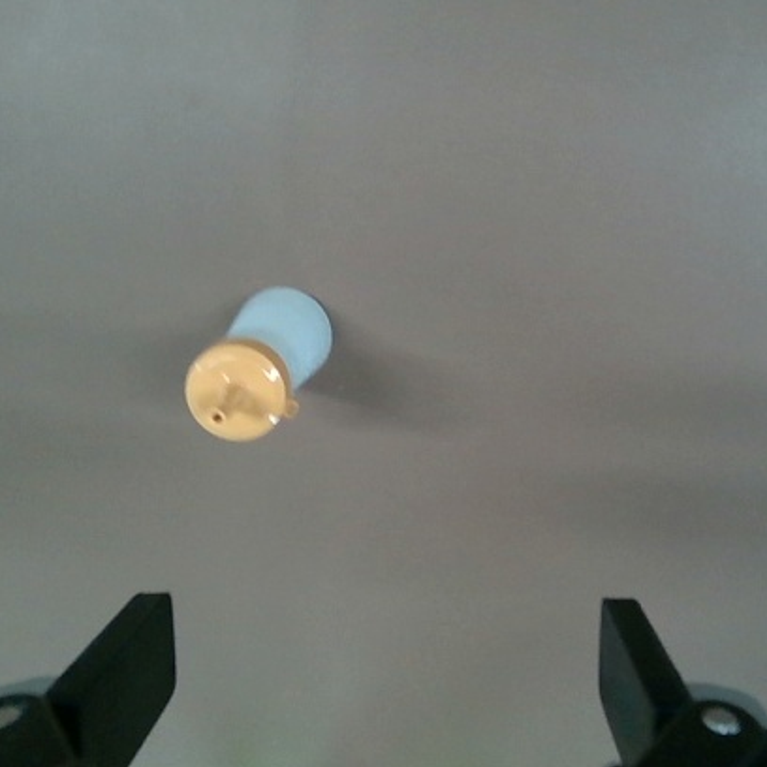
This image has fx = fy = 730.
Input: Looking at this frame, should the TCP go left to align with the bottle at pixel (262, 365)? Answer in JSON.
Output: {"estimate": true}
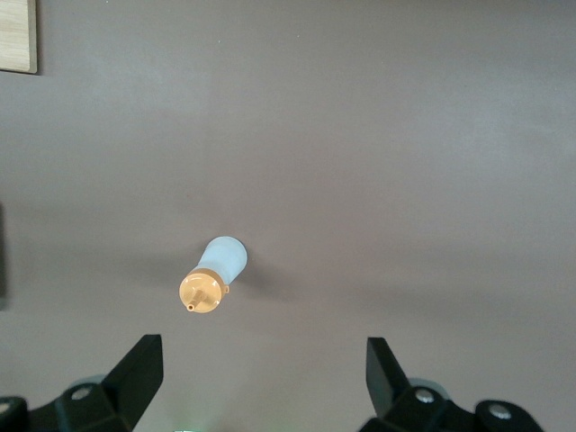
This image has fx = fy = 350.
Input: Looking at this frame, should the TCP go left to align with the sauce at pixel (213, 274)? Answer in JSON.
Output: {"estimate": true}
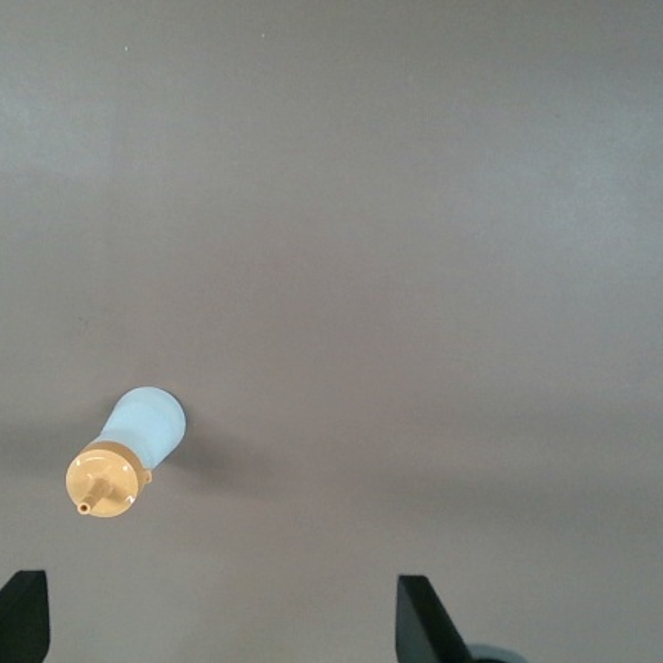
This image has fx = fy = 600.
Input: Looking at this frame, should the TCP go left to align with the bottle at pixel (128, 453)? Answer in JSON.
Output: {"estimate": true}
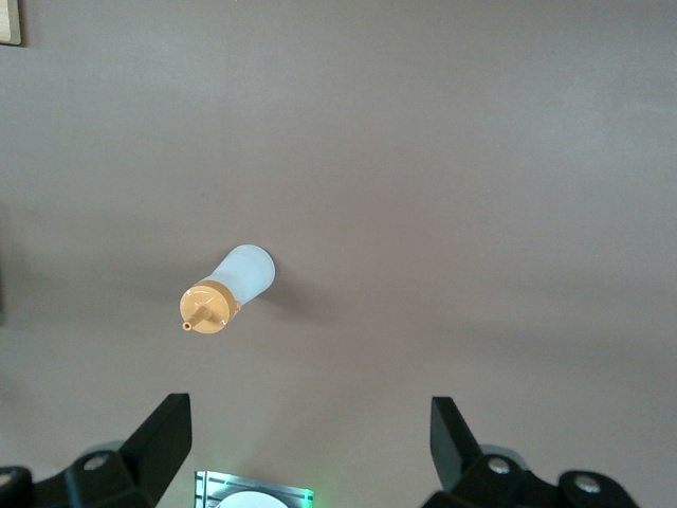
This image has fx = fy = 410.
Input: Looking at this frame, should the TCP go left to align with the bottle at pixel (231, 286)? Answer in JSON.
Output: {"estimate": true}
